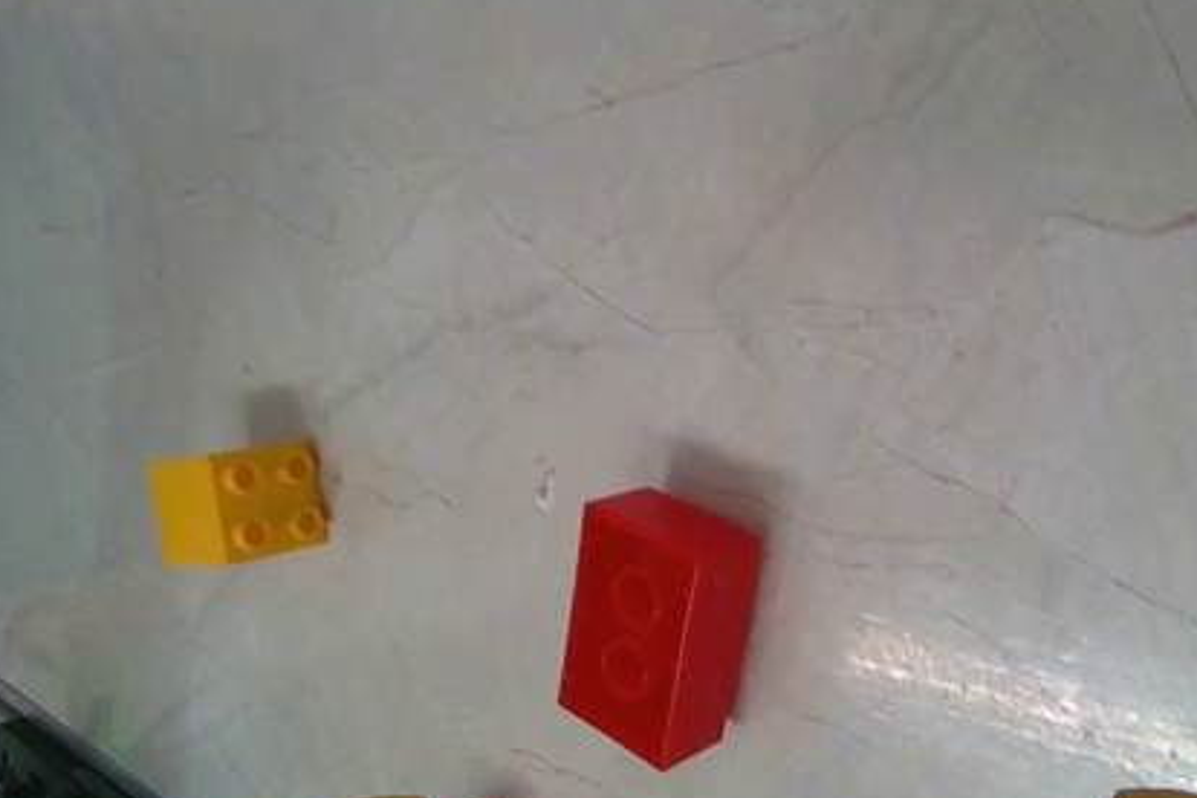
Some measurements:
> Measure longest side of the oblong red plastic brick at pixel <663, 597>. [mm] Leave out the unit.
52
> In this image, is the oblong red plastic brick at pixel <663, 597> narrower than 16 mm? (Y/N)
N
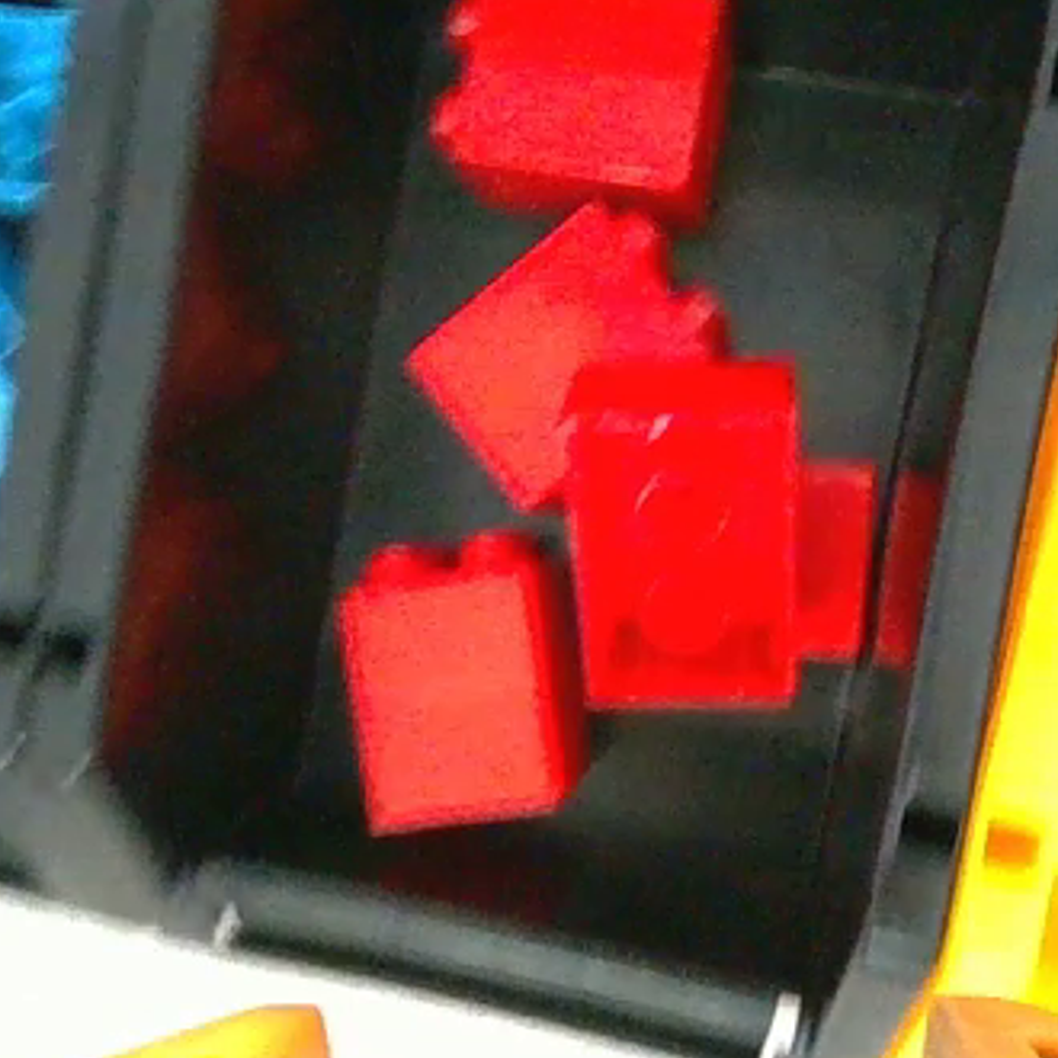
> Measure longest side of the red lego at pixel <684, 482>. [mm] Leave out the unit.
50
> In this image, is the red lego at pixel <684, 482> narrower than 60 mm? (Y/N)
Y
